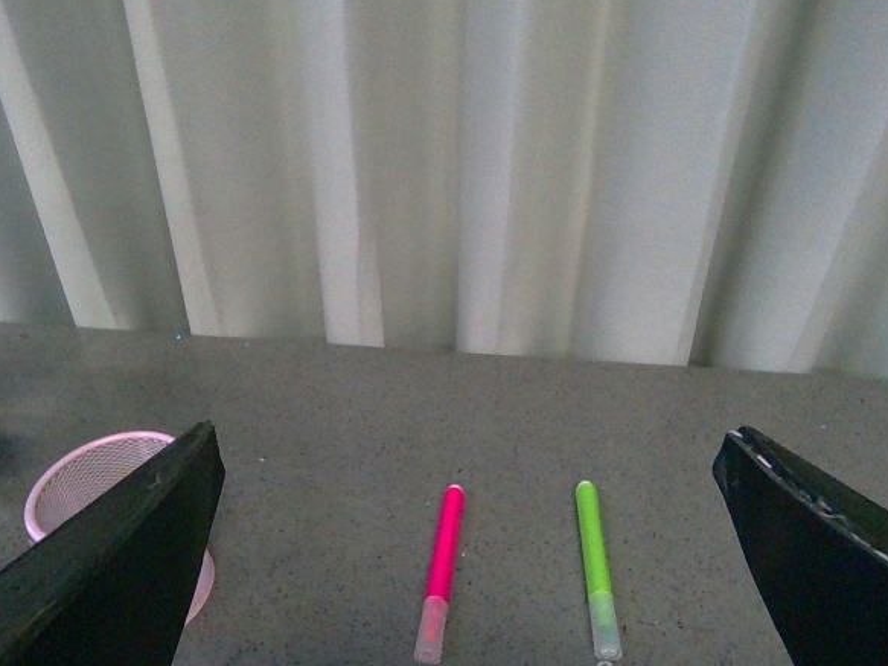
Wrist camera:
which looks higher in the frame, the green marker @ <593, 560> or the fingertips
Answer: the fingertips
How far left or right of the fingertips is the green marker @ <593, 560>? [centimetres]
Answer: 11.5 centimetres right
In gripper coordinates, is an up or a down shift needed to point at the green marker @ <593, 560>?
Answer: down
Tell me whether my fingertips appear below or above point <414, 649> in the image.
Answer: above
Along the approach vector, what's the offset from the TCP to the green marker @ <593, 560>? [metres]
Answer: 0.191 metres
